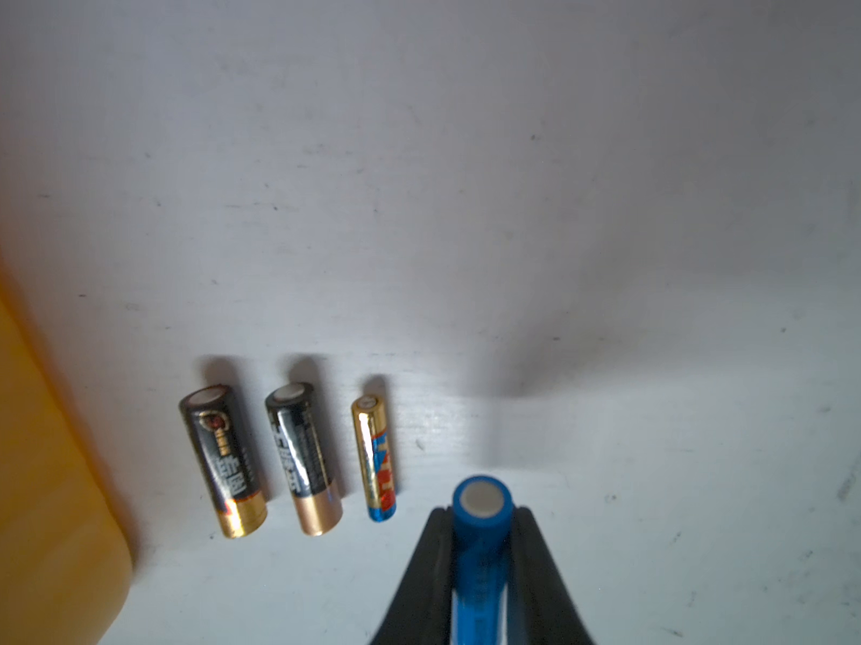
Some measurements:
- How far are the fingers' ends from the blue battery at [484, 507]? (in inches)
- 0.7 in
